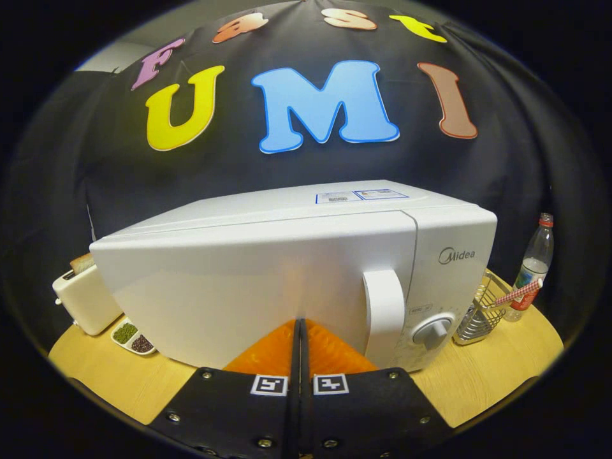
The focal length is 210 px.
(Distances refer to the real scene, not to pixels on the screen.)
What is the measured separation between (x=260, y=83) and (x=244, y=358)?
64.0 cm

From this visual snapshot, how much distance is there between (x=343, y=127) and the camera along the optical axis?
446 mm

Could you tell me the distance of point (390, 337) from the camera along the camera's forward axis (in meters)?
0.10

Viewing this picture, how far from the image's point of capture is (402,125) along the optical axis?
420 mm

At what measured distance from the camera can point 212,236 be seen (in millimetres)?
117

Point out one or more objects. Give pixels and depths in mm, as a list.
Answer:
- closed white microwave (298, 268): 116 mm

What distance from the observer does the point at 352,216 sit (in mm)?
124

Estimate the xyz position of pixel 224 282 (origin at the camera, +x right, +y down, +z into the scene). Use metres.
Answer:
(-0.053, 0.039, 0.124)

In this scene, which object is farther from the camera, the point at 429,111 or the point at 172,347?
the point at 429,111

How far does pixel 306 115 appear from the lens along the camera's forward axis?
0.45 metres

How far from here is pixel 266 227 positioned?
12.0cm

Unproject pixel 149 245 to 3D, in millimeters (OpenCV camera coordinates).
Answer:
(-114, 12, 121)

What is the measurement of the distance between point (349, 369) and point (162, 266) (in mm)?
143

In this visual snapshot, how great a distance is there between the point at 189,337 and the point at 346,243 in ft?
0.62

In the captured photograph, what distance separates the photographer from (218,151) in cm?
49.2

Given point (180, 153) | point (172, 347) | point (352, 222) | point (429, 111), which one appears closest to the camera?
point (352, 222)

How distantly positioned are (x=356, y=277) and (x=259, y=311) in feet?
0.23

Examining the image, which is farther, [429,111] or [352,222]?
[429,111]
